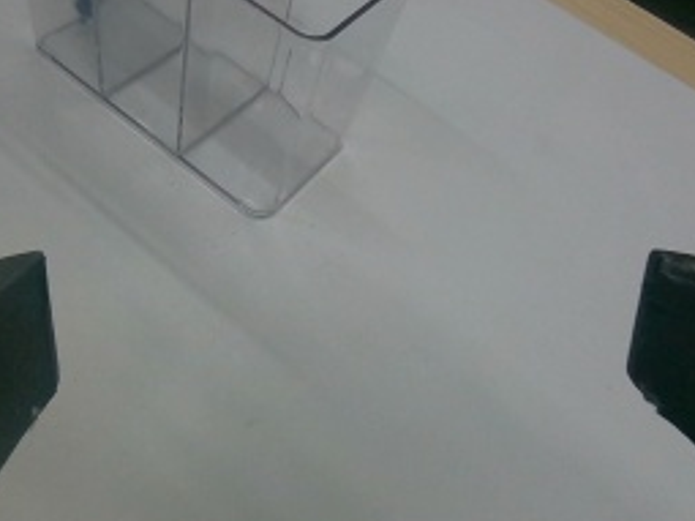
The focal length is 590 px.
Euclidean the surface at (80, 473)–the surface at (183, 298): 6 cm
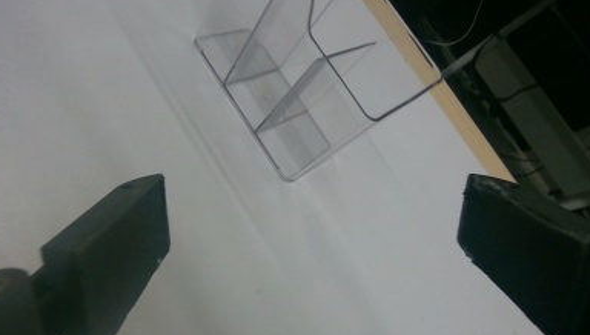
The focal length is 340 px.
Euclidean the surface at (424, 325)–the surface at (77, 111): 27 cm
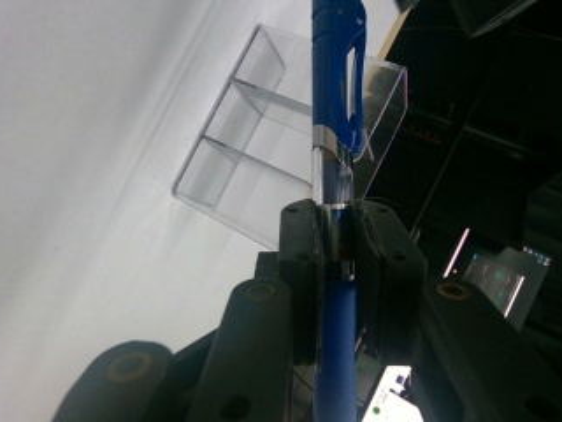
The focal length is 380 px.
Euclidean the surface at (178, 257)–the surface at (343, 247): 21 cm
